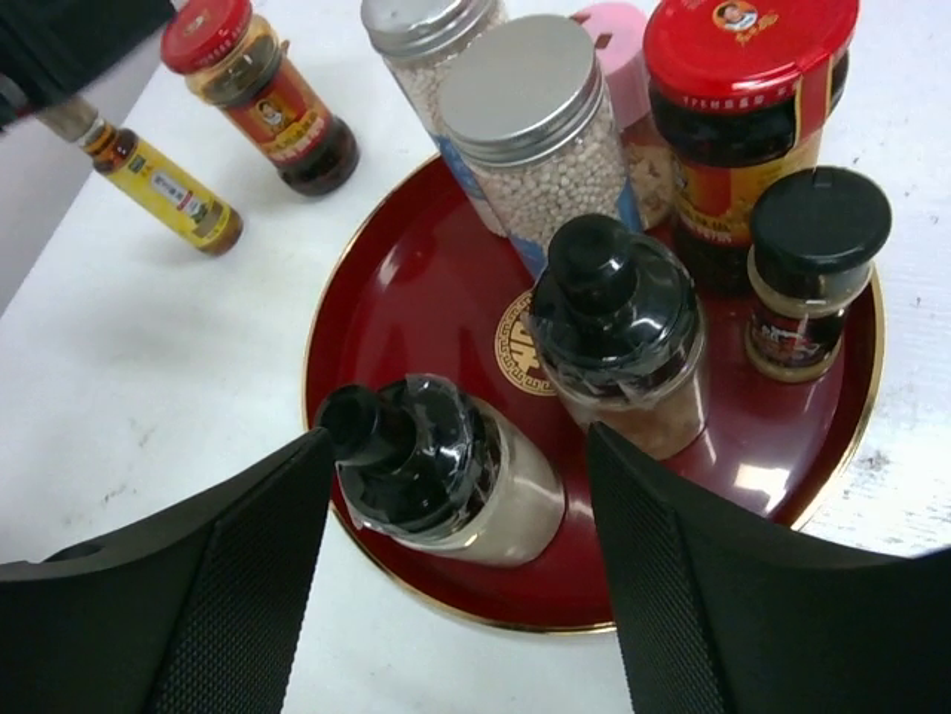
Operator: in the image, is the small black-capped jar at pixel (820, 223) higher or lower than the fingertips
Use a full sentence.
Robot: In the image, the small black-capped jar at pixel (820, 223) appears higher than the fingertips.
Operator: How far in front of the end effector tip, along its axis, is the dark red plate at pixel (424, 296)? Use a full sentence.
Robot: The along-axis distance from the fingertips to the dark red plate at pixel (424, 296) works out to 192 mm.
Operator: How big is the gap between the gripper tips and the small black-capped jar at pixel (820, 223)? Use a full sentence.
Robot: The small black-capped jar at pixel (820, 223) sits 136 mm from the gripper's fingertips.
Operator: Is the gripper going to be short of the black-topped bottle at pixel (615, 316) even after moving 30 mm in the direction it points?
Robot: yes
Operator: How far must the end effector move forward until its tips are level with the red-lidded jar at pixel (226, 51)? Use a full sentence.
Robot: Projected onto the approach axis, the distance from the fingertips to the red-lidded jar at pixel (226, 51) comes to 281 mm.
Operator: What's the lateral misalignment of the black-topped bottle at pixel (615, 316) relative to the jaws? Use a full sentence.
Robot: With respect to the gripper tips, the lateral displacement of the black-topped bottle at pixel (615, 316) is 50 mm right.
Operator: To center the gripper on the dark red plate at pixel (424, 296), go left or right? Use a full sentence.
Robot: To line up with the dark red plate at pixel (424, 296), the gripper must shift left.
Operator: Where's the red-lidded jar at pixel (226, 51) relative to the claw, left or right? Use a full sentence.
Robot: In this image, the red-lidded jar at pixel (226, 51) sits on the gripper's left.
